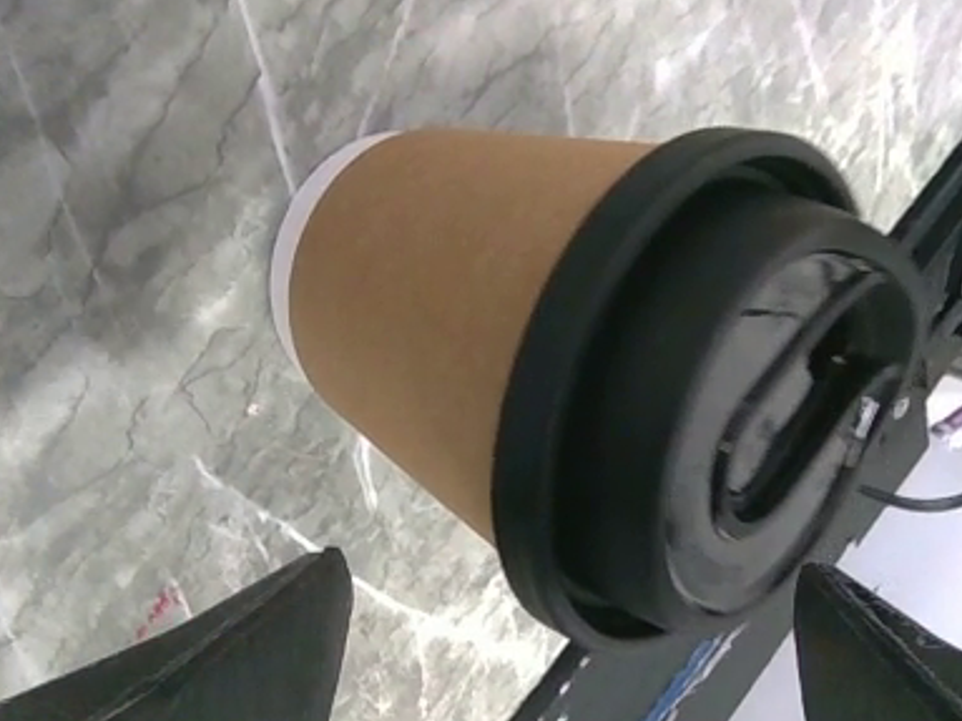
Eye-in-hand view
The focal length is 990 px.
the black lid at [724, 337] offset from gripper (L/R): right: 2.1 cm
the black lid at [724, 337] offset from the fingertips along pointing direction: 1.4 cm
